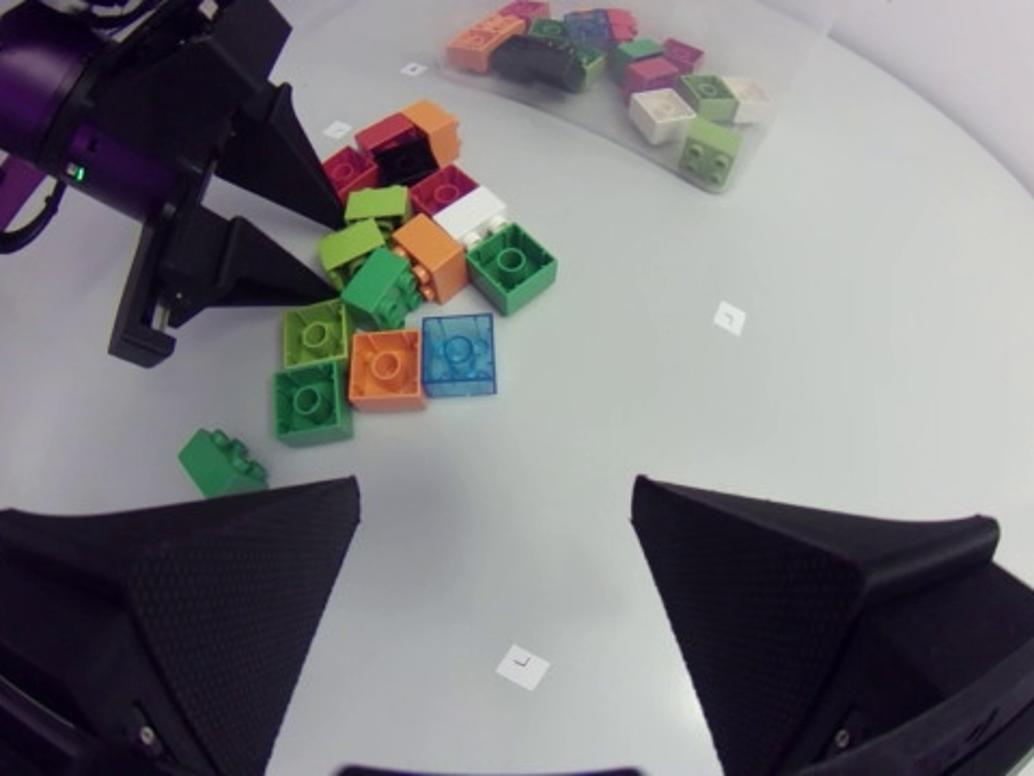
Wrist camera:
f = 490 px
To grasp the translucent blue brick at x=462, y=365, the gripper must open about 3.0 cm.
